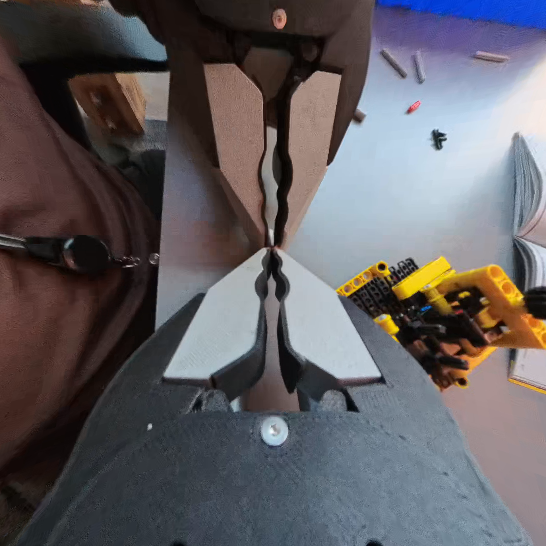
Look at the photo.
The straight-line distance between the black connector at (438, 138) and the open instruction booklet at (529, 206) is 9 centimetres.
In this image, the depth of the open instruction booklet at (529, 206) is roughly 19 centimetres.
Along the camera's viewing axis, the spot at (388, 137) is 21 centimetres out.
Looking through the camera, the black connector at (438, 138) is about 21 centimetres away.
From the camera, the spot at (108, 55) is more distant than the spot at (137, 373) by 19 centimetres.
